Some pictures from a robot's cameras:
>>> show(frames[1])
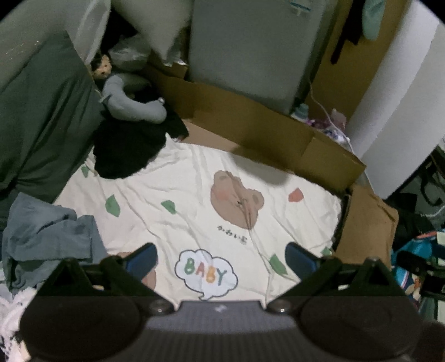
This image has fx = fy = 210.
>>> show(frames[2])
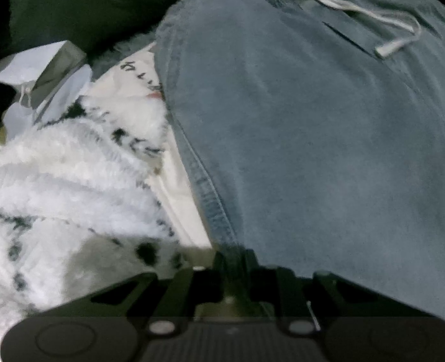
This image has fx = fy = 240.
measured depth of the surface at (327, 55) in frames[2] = 7.8 inches.
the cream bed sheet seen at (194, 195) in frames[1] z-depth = 26.9 inches.
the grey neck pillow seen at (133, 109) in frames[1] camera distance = 25.1 inches.
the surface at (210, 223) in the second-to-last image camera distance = 25.1 inches.
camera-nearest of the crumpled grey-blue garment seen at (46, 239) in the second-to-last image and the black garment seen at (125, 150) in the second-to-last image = The crumpled grey-blue garment.
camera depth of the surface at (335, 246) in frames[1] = 24.2 inches.
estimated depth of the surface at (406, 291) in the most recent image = 5.4 inches.
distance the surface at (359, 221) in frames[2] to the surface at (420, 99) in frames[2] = 6.2 inches.
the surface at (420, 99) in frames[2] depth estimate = 6.8 inches.
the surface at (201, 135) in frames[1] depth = 34.5 inches.
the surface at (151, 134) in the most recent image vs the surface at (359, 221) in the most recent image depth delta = 1.1 inches.
